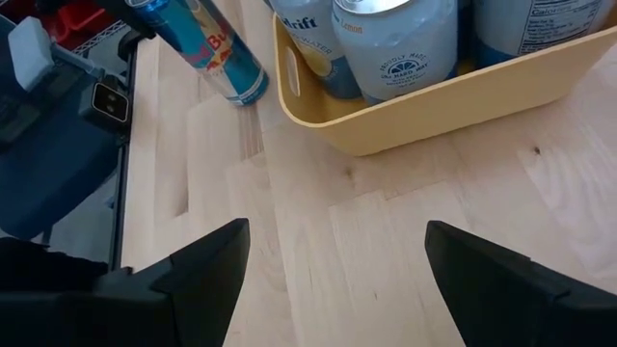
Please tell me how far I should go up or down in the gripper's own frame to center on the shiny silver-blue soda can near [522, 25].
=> For the arm to point straight at the shiny silver-blue soda can near [522, 25], its up/down shift in the gripper's own frame is 7 centimeters up.
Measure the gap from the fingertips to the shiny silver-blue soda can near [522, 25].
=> The shiny silver-blue soda can near [522, 25] is 14 centimeters away.
